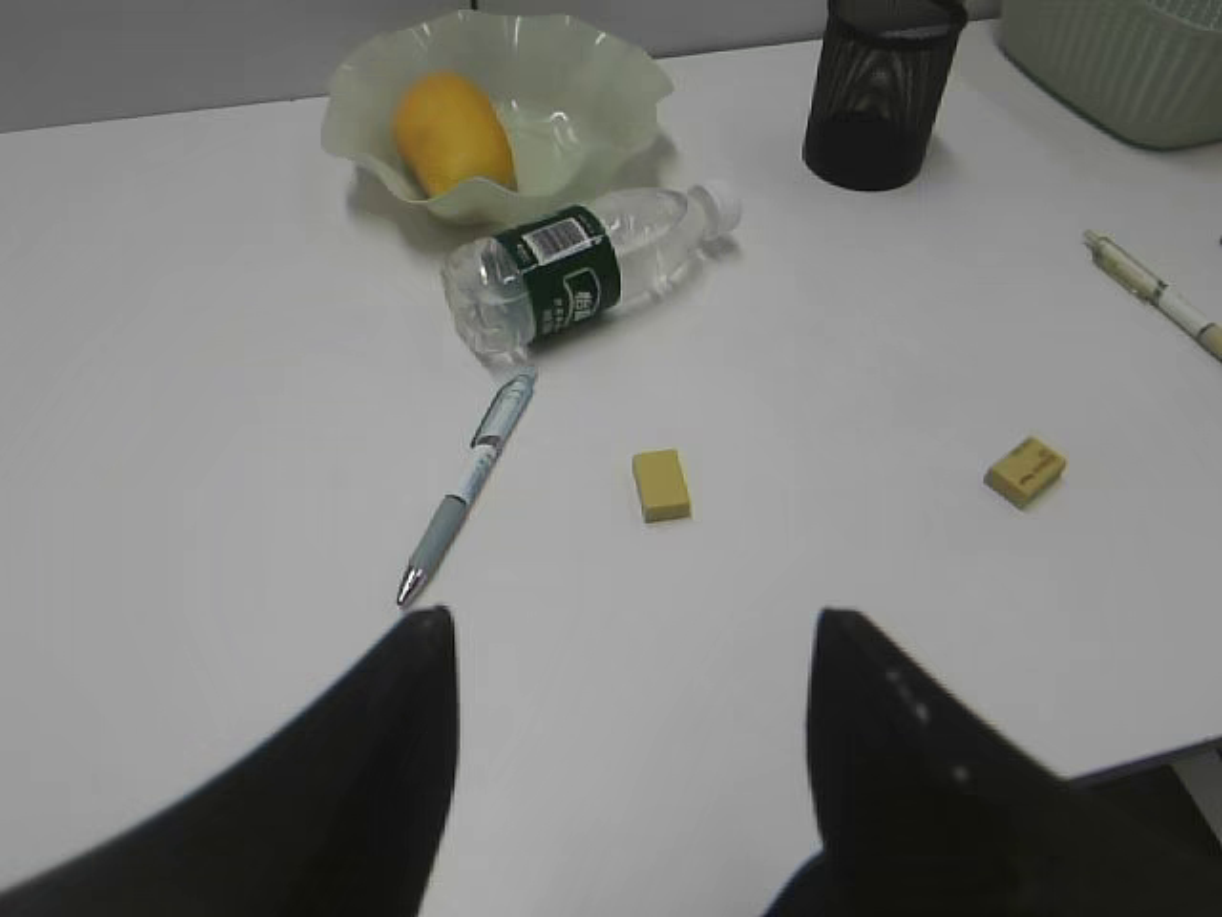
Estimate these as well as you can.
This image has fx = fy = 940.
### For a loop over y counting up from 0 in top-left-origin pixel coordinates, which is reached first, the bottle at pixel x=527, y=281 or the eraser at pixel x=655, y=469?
the bottle

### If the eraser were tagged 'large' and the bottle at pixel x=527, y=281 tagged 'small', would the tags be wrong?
yes

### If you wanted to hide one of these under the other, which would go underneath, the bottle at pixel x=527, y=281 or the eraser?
the eraser

